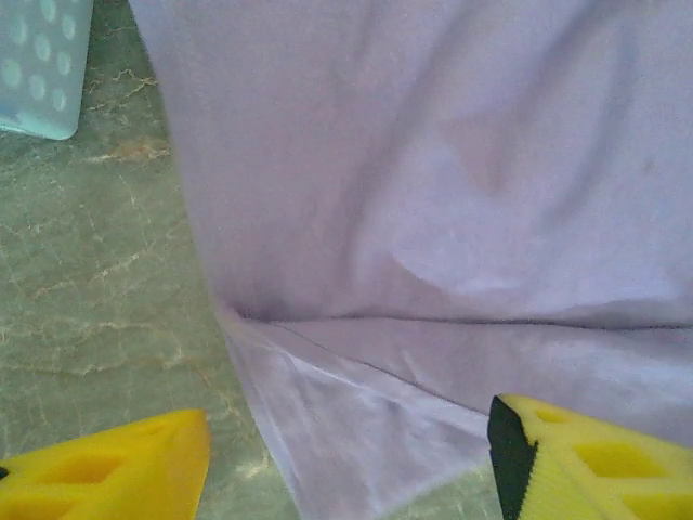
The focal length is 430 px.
Euclidean distance to the light blue perforated basket near column 44, row 33 from fingertips	18.4 cm.
the cloth near column 439, row 192 separation from fingertips	14.4 cm.
